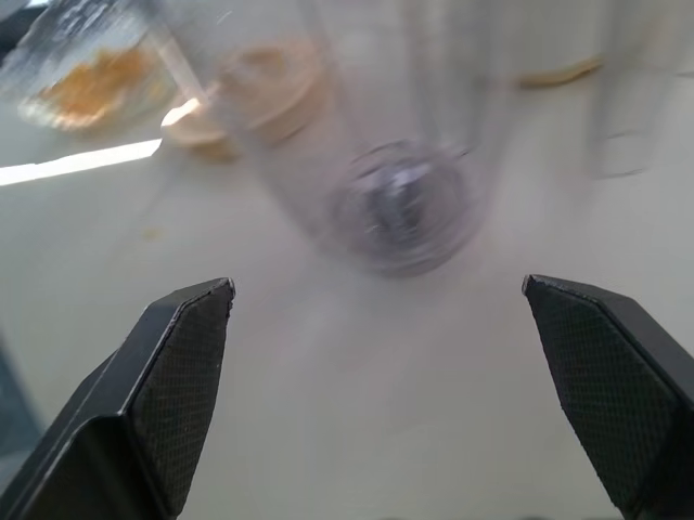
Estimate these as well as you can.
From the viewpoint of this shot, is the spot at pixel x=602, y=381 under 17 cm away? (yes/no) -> Yes.
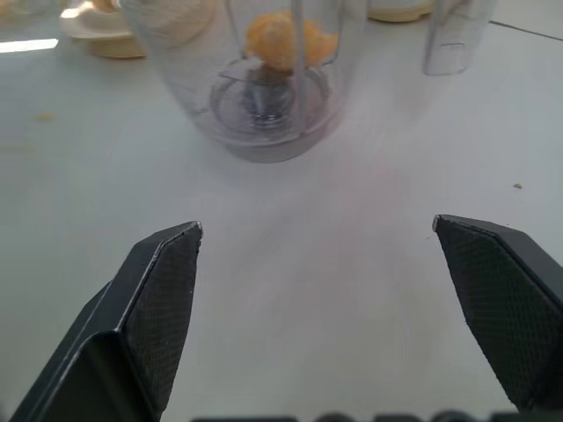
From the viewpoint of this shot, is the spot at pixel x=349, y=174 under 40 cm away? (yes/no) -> Yes.
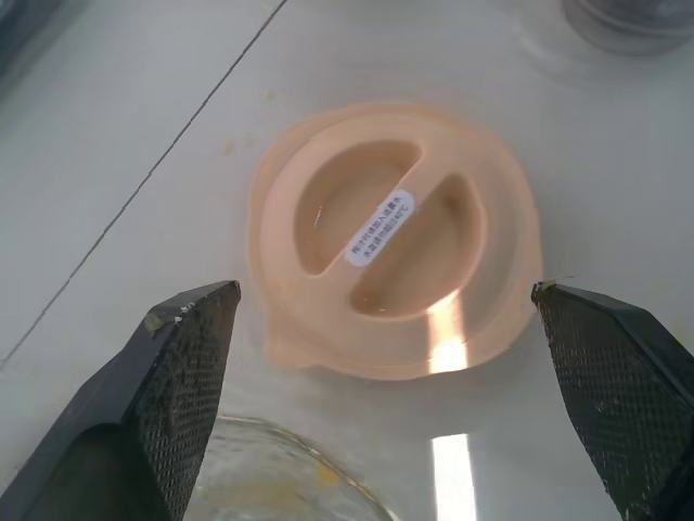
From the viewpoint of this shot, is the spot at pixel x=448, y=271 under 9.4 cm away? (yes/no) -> No.
